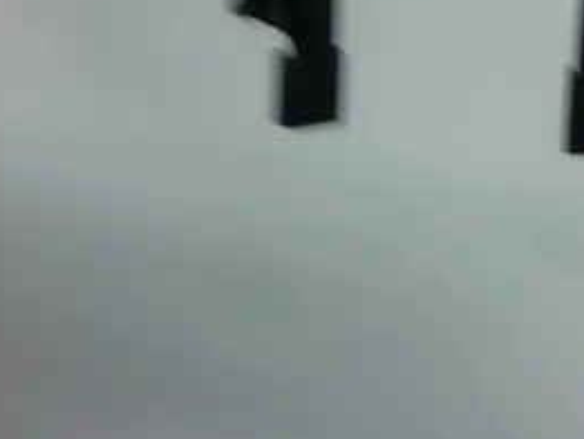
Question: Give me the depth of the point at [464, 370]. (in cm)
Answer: 40.4

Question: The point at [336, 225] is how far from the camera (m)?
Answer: 0.437

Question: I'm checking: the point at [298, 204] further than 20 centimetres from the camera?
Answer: yes

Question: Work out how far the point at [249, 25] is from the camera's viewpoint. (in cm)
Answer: 49.4

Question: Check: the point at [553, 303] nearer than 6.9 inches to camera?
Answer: no

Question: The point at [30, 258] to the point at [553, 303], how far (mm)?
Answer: 162

